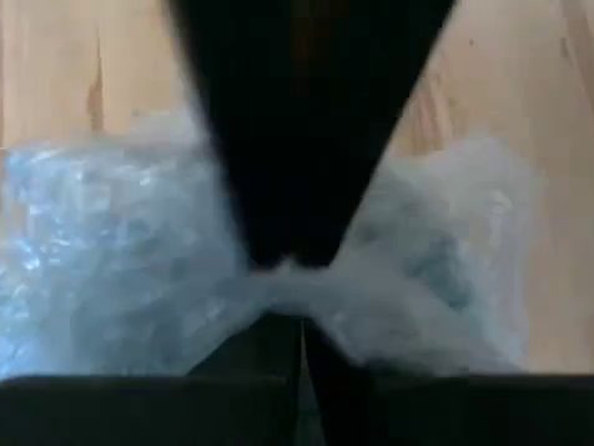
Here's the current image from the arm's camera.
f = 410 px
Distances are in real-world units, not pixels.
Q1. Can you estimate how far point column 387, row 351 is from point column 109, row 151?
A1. around 16.5 cm

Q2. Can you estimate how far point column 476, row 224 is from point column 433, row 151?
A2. around 4.3 cm

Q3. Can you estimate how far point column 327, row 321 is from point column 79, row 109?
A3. around 16.9 cm

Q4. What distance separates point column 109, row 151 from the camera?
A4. around 18.3 cm

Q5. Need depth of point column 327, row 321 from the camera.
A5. around 7.9 cm

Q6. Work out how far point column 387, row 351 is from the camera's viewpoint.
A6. around 6.5 cm

